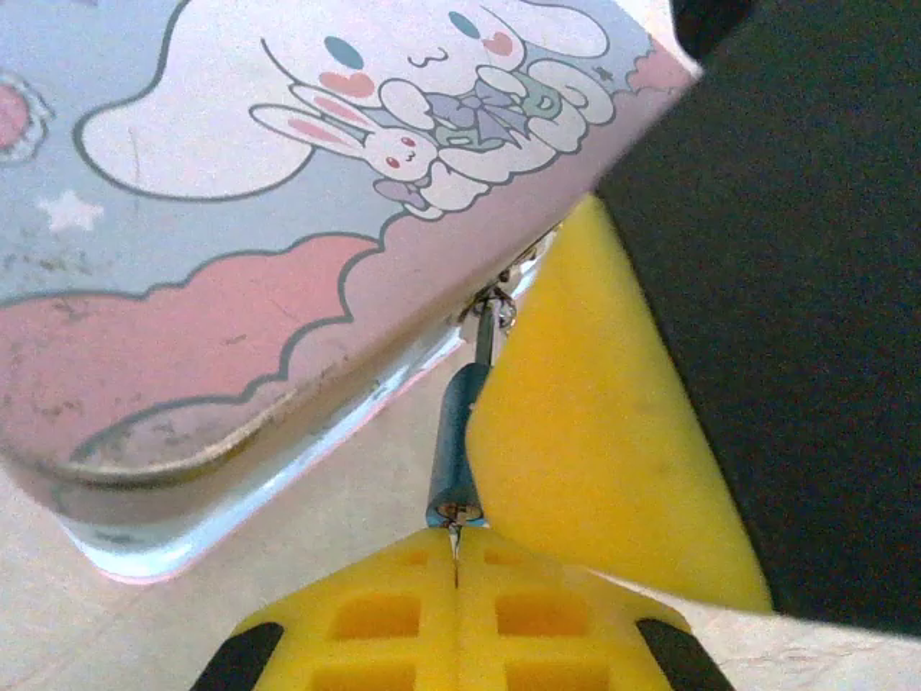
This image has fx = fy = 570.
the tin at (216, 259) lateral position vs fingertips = Left 0.029 metres.
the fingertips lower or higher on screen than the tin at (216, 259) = Lower.
